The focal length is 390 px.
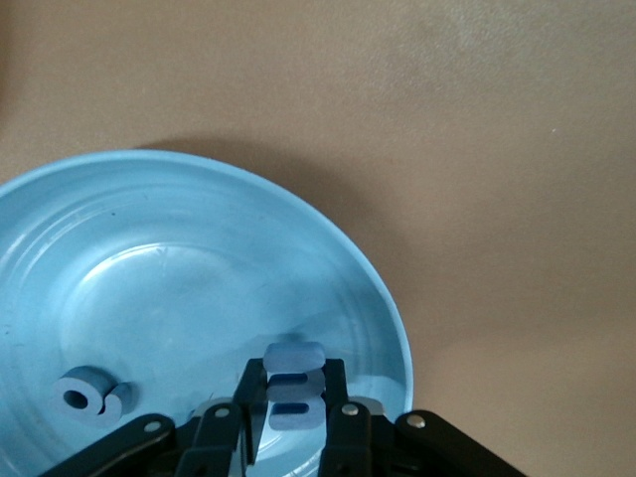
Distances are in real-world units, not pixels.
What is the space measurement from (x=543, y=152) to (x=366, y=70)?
0.079 meters

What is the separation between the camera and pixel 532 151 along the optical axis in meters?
0.155

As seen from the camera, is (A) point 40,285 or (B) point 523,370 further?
(B) point 523,370

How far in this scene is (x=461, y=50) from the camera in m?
0.145

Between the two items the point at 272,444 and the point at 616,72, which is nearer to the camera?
the point at 616,72

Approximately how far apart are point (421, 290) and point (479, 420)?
7.9cm

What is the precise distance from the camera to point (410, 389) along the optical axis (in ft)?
0.507

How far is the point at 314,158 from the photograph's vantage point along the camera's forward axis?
0.156m

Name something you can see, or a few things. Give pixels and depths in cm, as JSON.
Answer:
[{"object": "blue letter", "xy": [295, 361], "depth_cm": 14.6}]

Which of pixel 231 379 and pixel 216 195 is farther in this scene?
pixel 231 379

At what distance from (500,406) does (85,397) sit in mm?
199

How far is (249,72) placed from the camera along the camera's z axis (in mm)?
147

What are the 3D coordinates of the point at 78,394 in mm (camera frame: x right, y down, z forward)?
(-113, 72, 177)

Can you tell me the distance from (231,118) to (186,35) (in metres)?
0.034

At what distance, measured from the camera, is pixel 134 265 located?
163 millimetres

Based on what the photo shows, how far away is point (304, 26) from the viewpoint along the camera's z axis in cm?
14.2

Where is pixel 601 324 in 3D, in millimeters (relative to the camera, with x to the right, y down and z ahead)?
(131, 39, 177)

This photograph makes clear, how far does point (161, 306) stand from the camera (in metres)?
0.168
